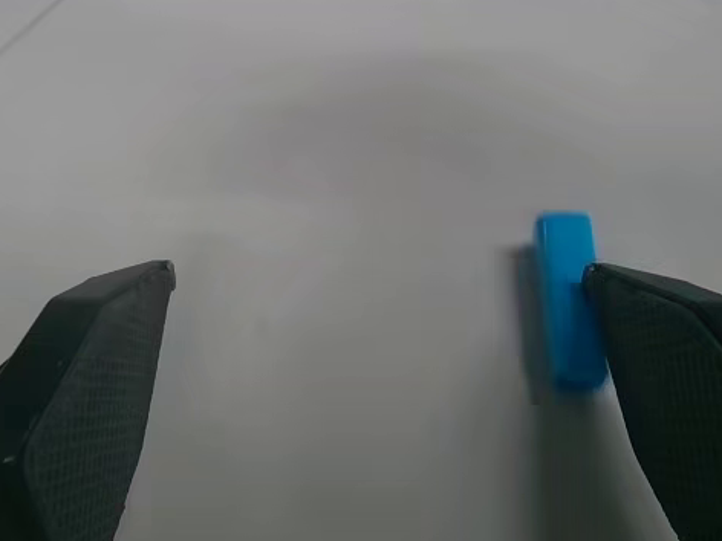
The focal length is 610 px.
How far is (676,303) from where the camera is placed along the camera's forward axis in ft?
0.26

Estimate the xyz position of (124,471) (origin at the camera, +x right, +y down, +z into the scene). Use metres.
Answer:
(-0.030, 0.026, 0.077)

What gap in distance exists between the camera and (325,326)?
117mm

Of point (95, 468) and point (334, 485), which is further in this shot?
point (334, 485)

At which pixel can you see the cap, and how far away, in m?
(566, 300), 0.108 m

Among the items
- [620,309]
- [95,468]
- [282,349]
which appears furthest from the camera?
[282,349]

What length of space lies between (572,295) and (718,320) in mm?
36

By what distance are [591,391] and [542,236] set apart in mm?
29

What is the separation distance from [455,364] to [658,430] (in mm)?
37

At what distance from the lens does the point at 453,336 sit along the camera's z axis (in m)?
0.12

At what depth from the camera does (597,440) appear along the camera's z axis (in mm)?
101

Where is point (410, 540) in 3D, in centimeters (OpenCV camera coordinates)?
(0.7, 4.1, 9.5)

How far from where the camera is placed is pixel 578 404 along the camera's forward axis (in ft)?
0.34

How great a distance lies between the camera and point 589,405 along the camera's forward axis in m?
0.10

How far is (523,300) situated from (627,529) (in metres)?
0.04

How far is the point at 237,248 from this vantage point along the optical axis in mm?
130

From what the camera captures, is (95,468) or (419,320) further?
(419,320)

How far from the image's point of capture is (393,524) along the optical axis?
96 mm
